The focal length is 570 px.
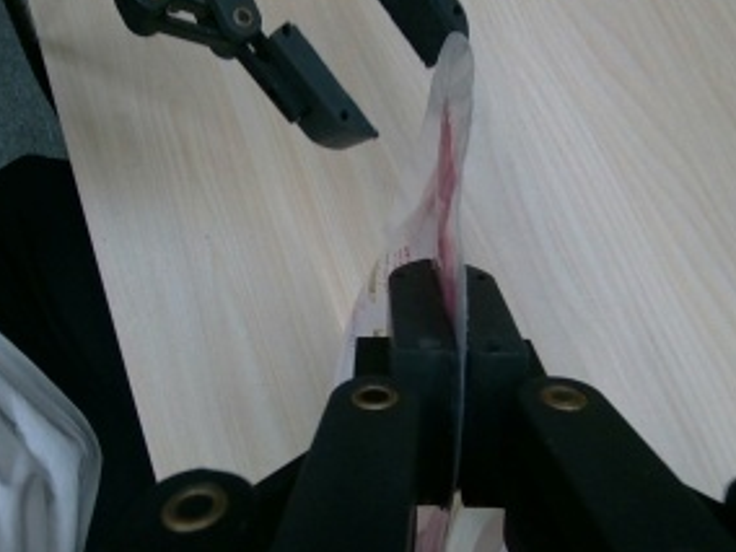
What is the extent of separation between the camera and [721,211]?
13.68 inches

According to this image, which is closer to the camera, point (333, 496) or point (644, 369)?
point (333, 496)

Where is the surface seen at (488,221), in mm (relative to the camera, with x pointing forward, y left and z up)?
(346, -75, 34)

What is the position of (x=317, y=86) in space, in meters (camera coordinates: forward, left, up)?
(0.156, 0.014, 0.052)

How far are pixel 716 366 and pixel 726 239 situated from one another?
8.1cm

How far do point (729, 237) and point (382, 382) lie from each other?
1.161 feet

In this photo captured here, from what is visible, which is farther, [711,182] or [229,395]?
[711,182]

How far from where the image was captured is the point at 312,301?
0.336m

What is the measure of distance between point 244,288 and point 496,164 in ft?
0.570

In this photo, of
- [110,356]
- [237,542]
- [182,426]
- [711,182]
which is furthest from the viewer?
[110,356]

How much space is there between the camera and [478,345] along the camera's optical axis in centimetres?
7.9

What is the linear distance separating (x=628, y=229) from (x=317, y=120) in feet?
0.835

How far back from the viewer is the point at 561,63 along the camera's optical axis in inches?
14.51

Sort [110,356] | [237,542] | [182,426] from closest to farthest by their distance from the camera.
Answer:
[237,542], [182,426], [110,356]

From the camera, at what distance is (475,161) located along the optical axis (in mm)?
354

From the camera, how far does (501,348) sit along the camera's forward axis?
0.259ft

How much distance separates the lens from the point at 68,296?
0.406 m

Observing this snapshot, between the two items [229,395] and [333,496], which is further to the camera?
[229,395]

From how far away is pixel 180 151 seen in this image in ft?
1.167

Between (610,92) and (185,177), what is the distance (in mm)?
280

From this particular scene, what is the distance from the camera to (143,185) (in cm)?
35.1

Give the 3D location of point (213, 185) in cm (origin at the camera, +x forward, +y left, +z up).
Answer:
(35.1, 9.5, 5.6)

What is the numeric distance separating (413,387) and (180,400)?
0.904 feet
